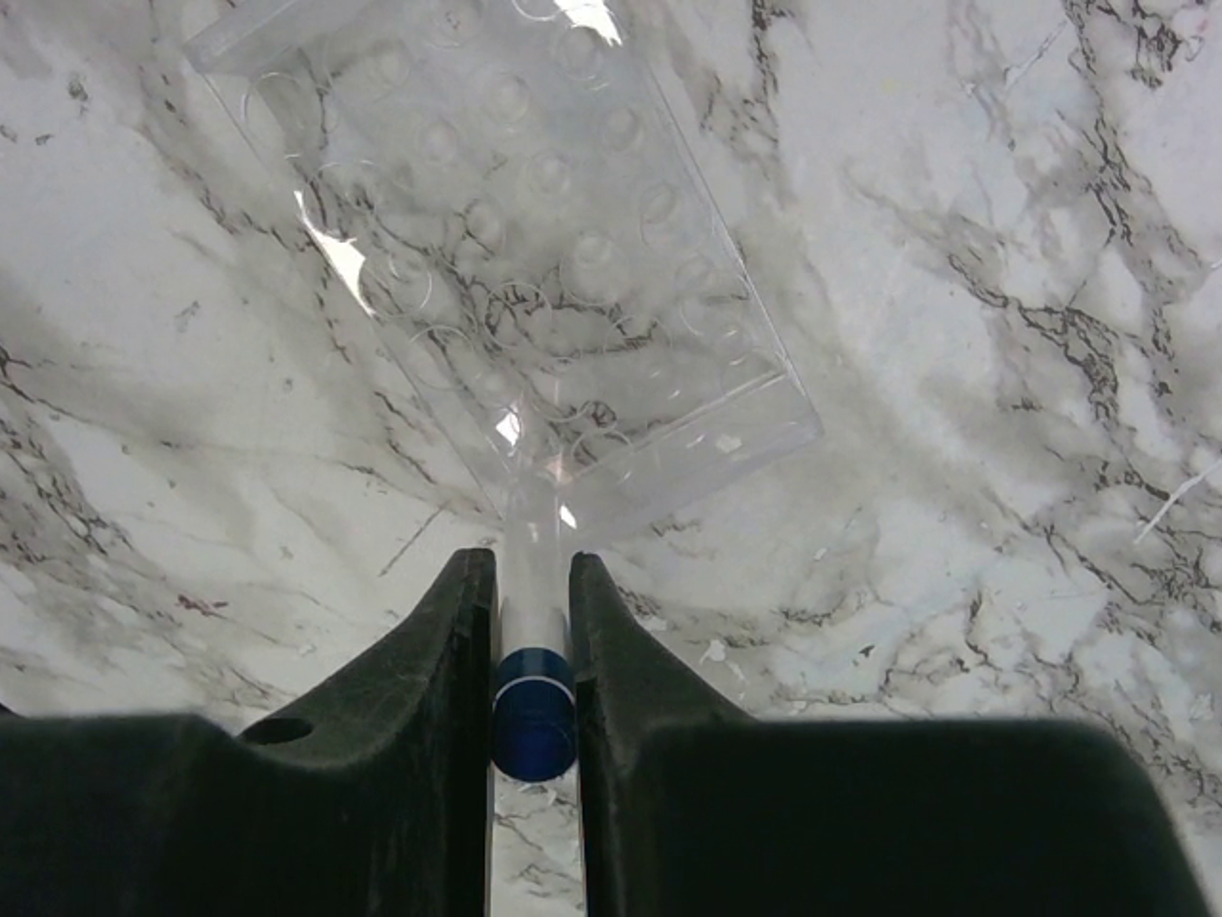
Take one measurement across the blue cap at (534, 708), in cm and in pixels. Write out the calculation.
Real size ≈ 1.9 cm
Endpoints: (534, 648), (534, 782)
Apparent size = 782 − 648 = 134 px
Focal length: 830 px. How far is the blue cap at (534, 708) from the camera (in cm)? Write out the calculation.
Distance = focal length × real size / apparent size = 830 × 1.9 / 134 = 11.8 cm
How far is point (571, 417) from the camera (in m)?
0.220
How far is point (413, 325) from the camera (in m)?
0.210
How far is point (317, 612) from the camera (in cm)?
24.4
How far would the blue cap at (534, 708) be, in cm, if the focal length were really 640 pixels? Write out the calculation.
Distance = focal length × real size / apparent size = 640 × 1.9 / 134 = 9.1 cm
